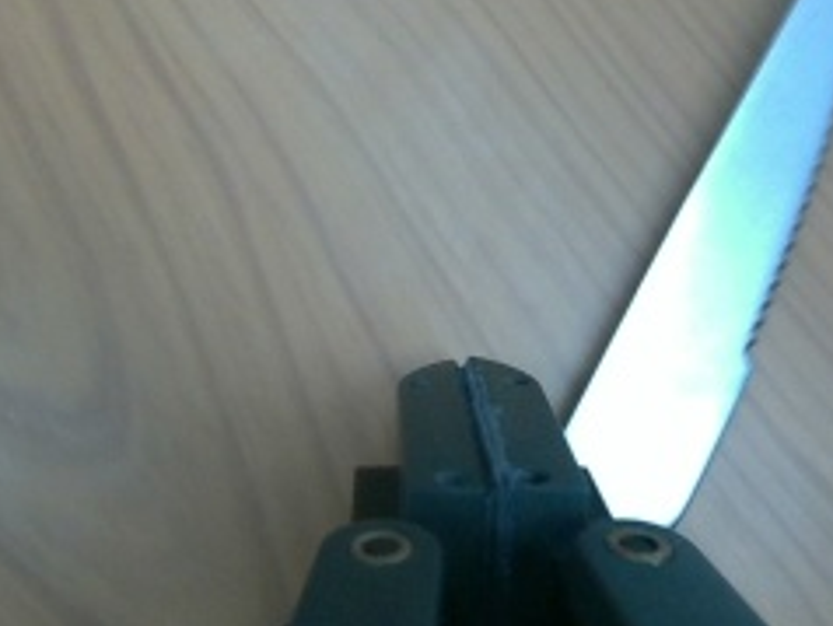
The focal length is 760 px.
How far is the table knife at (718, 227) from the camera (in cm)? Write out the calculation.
Actual size ≈ 1.8 cm
Opposite edges: (679, 208), (785, 261)
Size in the image = sqrt((785 - 679)^2 + (261 - 208)^2) = 119 px
Distance = focal length * actual size / size in the image = 760 * 1.8 / 119 = 11.5 cm
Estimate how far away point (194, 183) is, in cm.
11.6
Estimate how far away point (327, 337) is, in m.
0.115
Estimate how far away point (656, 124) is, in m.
0.116
